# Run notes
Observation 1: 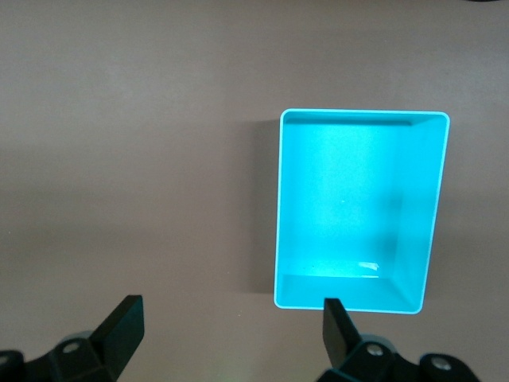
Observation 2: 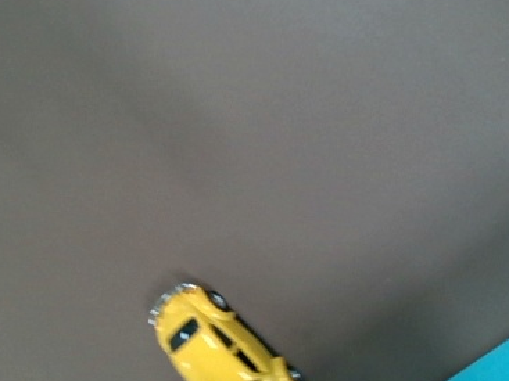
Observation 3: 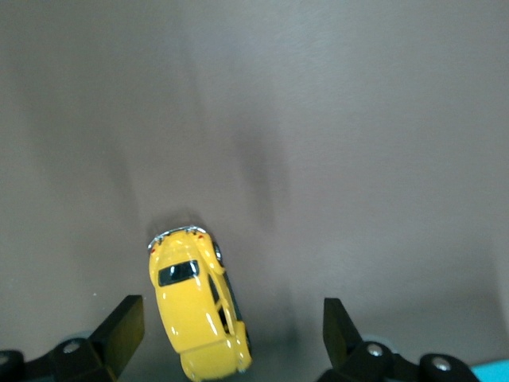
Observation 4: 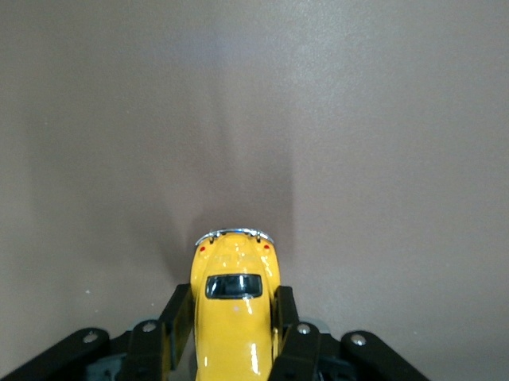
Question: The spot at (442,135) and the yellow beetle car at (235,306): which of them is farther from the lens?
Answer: the spot at (442,135)

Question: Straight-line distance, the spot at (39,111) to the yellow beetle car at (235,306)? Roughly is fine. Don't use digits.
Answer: one hundred forty-one millimetres

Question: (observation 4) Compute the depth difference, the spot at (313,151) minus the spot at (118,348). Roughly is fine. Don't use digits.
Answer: fifty-four millimetres

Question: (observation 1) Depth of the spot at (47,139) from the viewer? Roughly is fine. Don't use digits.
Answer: five hundred seventy-eight millimetres

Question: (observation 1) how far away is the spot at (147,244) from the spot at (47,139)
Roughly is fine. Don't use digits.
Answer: two hundred seventy-three millimetres

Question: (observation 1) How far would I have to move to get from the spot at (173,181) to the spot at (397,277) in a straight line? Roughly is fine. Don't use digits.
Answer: four hundred fifty-five millimetres

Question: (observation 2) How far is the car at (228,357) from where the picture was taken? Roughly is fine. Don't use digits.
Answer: three hundred thirteen millimetres

